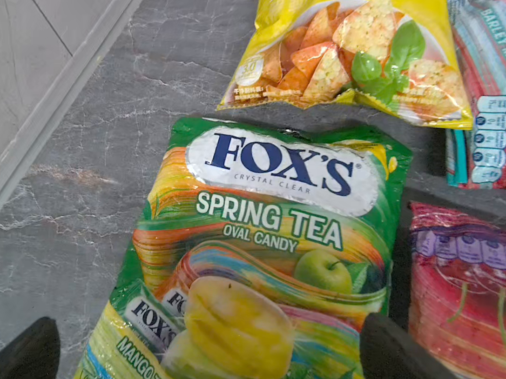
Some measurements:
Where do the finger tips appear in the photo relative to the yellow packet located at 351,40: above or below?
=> In the photo, the finger tips are below the yellow packet located at 351,40.
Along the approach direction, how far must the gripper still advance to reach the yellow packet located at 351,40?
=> Along the gripper's pointing direction, the yellow packet located at 351,40 lies ahead of the fingertips by 114 millimeters.
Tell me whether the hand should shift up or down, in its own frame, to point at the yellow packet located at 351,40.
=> For pointing at the yellow packet located at 351,40, the required vertical shift in the end effector's frame is up.
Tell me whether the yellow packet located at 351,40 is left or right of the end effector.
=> For alignment with the yellow packet located at 351,40, the direction of travel is right.
